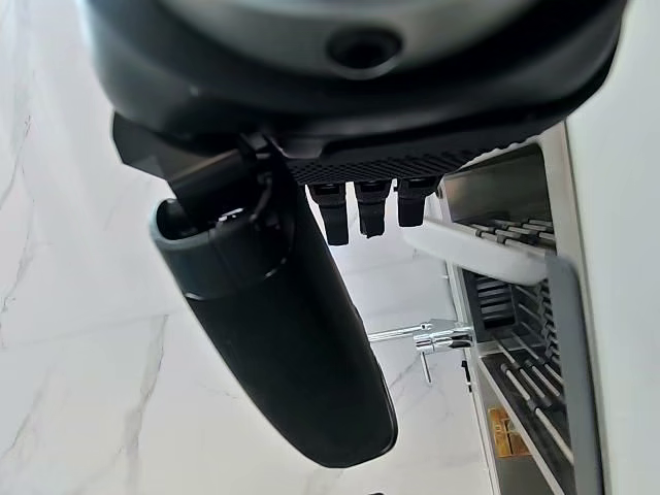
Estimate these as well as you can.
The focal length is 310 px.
Depth of the spot at pixel (222, 375) minus depth of the spot at pixel (359, 330)?
(A) 34.3 cm
(B) 17.8 cm
(C) 127.7 cm
(D) 66.2 cm
(D)
Can you tell how far the spot at pixel (203, 433) is from the camera?
(A) 139.5 cm
(B) 440.2 cm
(C) 78.6 cm
(D) 247.8 cm
(C)
Which is the closer of the two, the spot at pixel (521, 355) or the spot at pixel (475, 466)?
(A) the spot at pixel (521, 355)
(B) the spot at pixel (475, 466)
(A)
How far from the camera would you say the spot at pixel (255, 369) is?
(A) 14.4 cm
(B) 28.3 cm
(C) 55.7 cm
(D) 7.3 cm
(D)
